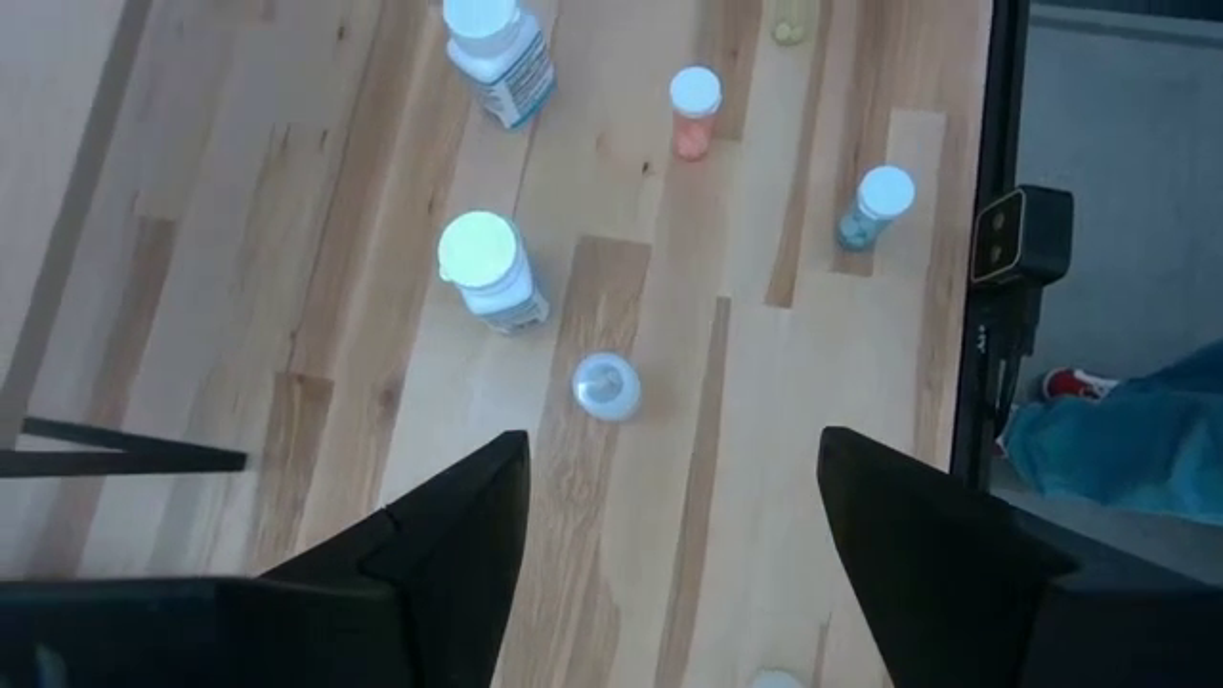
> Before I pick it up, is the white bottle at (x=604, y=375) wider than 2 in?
No.
